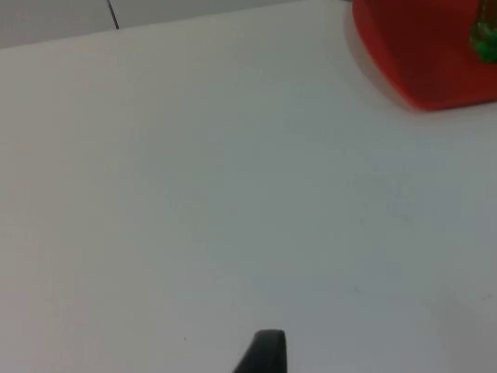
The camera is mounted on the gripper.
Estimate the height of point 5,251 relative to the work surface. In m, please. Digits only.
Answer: 0.000
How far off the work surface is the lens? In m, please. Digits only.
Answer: 0.401
